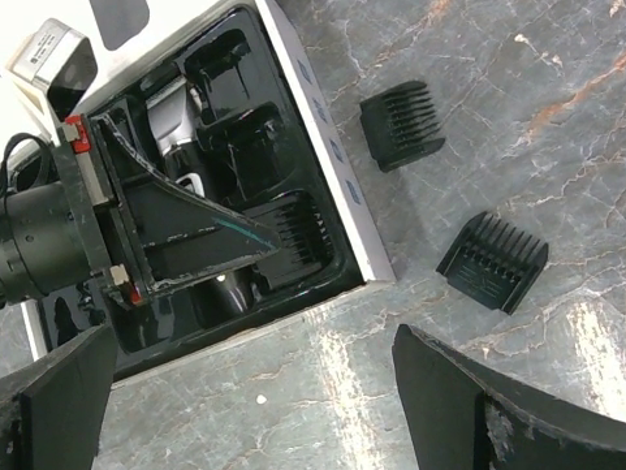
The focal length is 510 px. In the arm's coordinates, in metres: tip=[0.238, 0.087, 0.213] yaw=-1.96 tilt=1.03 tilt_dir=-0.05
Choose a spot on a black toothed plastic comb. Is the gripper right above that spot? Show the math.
Black toothed plastic comb: pixel (400, 123)
Where the gripper would land: (408, 318)
Error right in the picture ≈ 0.001 m
Error up in the picture ≈ 0.125 m
Picture right, in the arm's axes = (cos(yaw), sin(yaw)) = (cos(-1.96), sin(-1.96)) = (-0.379, -0.925)
Picture up, in the arm's axes = (-sin(yaw), cos(yaw)) = (0.925, -0.379)
Move = error right × picture right + error up × picture up = 0.001 × (-0.379, -0.925) + 0.125 × (0.925, -0.379) = (0.115, -0.048) m
Target = tip + move = (0.238, 0.087) + (0.115, -0.048) = (0.353, 0.039) m
Length of the move = √(0.115² + (-0.048)²) = 0.125 m
Lined up (within 0.02 m)? 0.125 ≥ 0.02, so no
